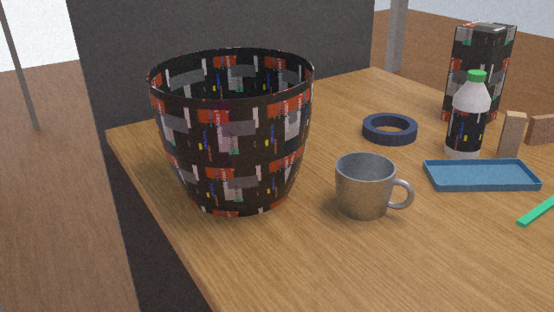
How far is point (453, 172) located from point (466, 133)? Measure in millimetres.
78 mm

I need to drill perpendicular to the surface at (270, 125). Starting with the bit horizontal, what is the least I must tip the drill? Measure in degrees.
3 deg

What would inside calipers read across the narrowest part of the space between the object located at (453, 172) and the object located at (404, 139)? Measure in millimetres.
81 mm

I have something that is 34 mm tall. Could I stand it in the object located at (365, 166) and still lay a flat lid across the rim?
Yes

